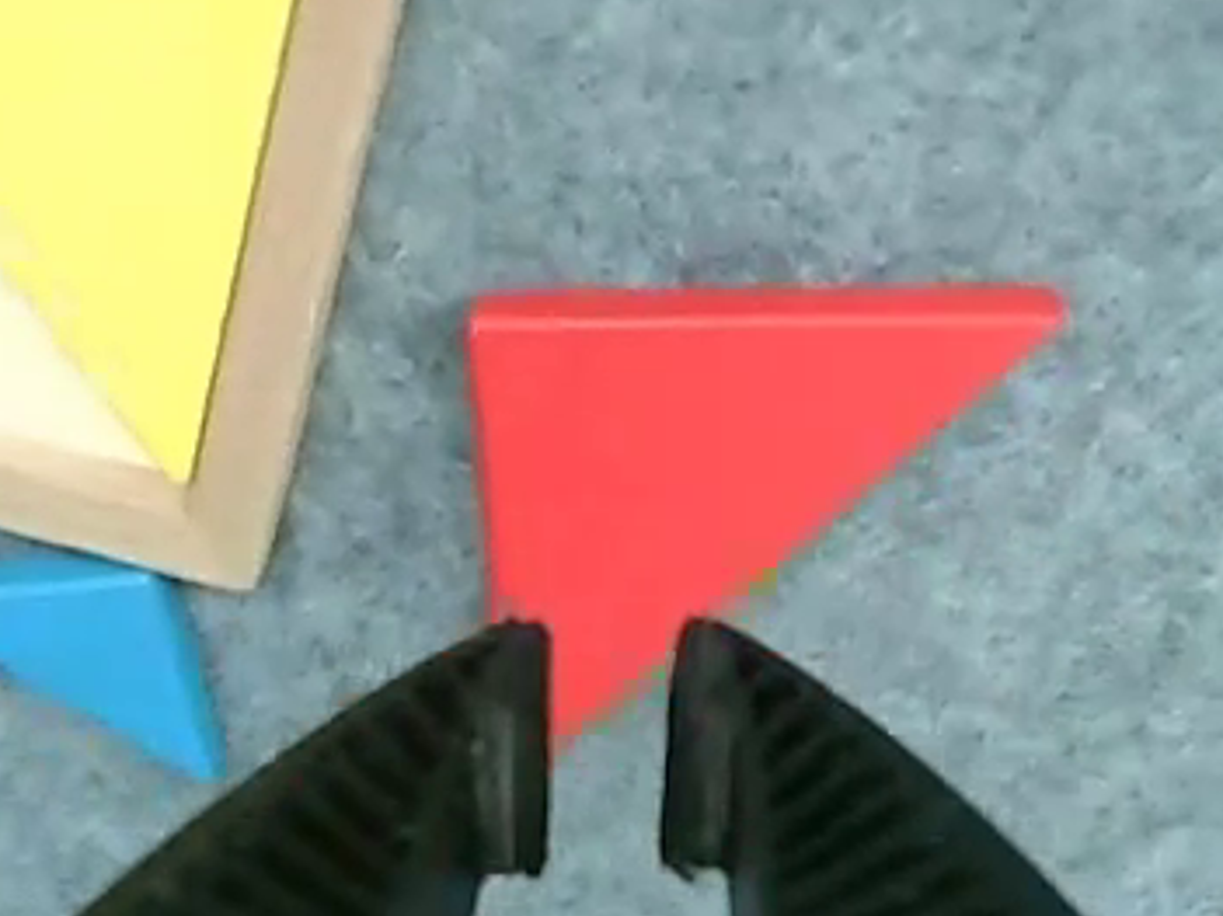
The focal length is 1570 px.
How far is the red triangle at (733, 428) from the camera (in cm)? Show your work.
Physical size: about 3.8 cm
Endpoints: (615, 289), (817, 528)
Size in the image = sqrt((817 - 615)^2 + (528 - 289)^2) = 313 px
Distance = focal length * physical size / size in the image = 1570 * 3.8 / 313 = 19.1 cm
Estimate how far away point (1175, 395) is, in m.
0.191
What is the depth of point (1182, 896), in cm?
22.8
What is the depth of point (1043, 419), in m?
0.193
